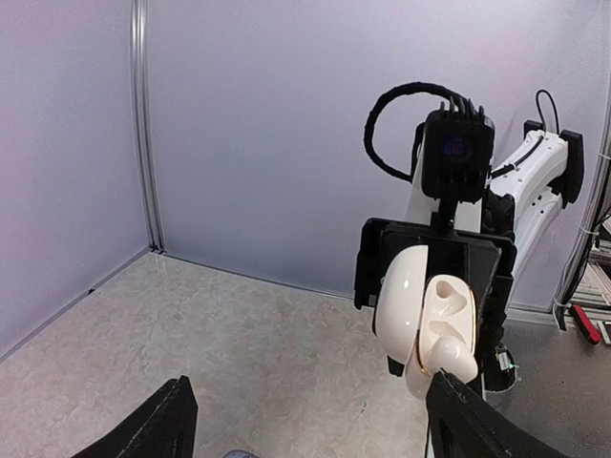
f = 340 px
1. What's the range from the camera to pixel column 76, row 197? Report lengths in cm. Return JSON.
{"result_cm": 60.7}
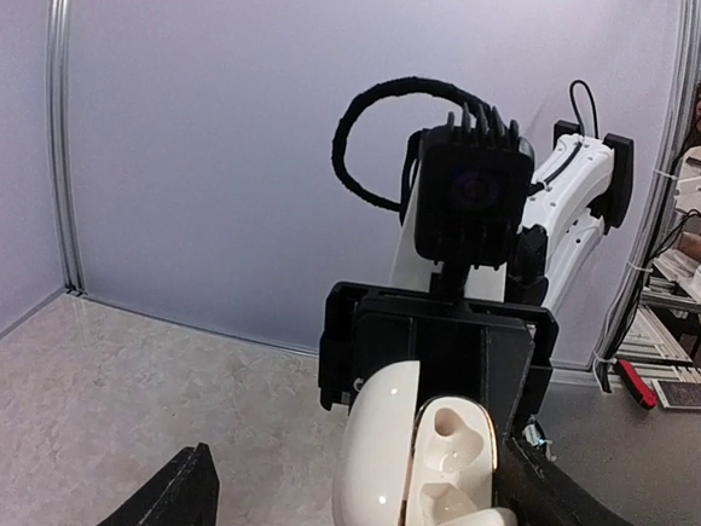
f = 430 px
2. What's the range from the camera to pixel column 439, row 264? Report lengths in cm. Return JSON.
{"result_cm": 18.6}
